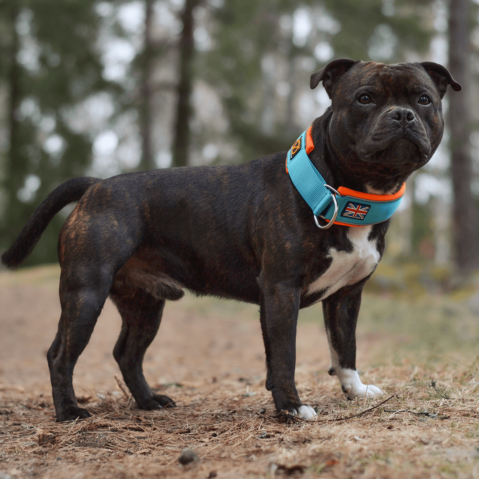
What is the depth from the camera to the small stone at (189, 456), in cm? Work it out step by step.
Edge pixels: (178, 460), (196, 453)
True size across the line of sight ≈ 9.1 cm
Size in pixels = sqrt((196 - 178)^2 + (460 - 453)^2) = 19 px
Focal length ≈ 510 px
Distance = focal length * true size / size in pixels = 510 * 9.1 / 19 = 244.3 cm
